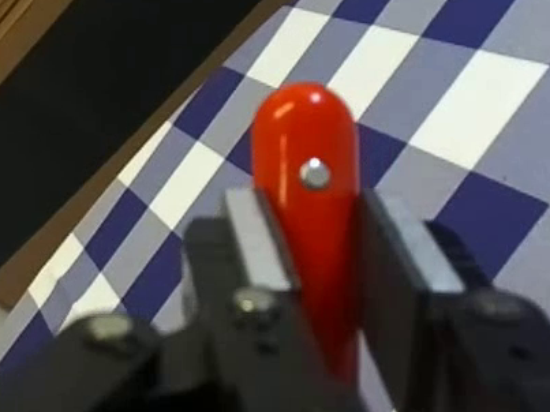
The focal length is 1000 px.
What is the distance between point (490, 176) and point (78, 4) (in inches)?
31.40

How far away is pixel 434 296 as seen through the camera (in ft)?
0.455

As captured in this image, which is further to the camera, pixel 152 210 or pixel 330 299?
pixel 152 210

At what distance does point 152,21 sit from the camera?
3.580 ft

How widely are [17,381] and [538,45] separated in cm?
30.0

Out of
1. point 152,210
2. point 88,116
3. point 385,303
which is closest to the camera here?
point 385,303

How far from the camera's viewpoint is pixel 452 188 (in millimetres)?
362

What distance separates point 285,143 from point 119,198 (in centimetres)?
43.5

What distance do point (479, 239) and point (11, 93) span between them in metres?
0.876

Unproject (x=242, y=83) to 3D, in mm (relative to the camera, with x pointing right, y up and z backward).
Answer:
(-18, 66, -543)

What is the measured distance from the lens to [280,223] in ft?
0.528

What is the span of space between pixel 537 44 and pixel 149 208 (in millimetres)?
246

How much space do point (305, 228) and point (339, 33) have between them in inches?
13.28

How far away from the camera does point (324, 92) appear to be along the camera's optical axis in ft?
0.562

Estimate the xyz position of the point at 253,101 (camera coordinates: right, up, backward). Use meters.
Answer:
(-0.012, 0.054, -0.520)

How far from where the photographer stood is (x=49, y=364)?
0.111m

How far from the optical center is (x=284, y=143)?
6.58 inches

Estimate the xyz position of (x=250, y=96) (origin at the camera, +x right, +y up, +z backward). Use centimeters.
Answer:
(-1.4, 5.8, -52.7)

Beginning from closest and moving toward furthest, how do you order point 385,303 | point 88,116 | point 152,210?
1. point 385,303
2. point 152,210
3. point 88,116

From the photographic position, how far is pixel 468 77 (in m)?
0.391

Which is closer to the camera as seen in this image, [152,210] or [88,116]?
[152,210]

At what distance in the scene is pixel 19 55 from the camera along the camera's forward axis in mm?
1090
